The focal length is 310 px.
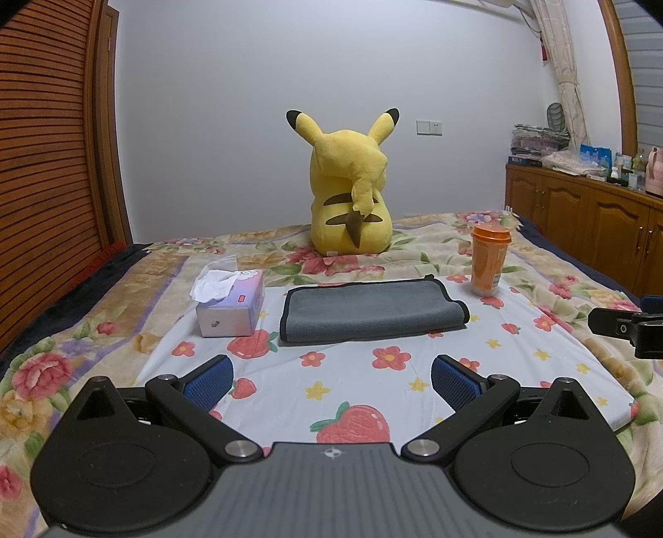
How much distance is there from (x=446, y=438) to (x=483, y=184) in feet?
7.095

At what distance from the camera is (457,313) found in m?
0.469

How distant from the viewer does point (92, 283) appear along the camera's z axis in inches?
24.34

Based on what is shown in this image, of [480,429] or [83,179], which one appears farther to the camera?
[83,179]

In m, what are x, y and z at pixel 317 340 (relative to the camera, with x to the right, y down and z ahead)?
(-0.026, 0.081, 0.459)

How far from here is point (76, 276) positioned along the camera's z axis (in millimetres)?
631

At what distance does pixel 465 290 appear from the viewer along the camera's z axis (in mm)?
604

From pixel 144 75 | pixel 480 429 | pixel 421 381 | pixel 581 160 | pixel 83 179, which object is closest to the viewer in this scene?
pixel 480 429

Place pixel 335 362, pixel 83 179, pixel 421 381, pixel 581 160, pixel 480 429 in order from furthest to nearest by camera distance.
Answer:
pixel 581 160, pixel 83 179, pixel 335 362, pixel 421 381, pixel 480 429

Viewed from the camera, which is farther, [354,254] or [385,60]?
[385,60]

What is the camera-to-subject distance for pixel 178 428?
7.0 cm

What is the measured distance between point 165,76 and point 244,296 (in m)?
1.797

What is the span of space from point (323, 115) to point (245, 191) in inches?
25.24

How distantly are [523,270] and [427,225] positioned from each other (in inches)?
17.20

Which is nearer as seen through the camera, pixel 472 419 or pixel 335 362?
pixel 472 419

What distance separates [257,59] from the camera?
1.397m

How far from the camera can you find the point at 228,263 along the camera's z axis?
1.824ft

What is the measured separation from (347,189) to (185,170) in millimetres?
1323

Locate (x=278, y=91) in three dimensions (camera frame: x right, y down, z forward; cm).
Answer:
(-32.4, -113.1, 150.1)

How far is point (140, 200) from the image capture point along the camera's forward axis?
1.658 meters

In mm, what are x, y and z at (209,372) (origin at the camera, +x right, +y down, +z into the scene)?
(-50, 34, 114)

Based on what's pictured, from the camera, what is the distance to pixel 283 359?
0.425 m

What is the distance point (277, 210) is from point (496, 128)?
1.561 m
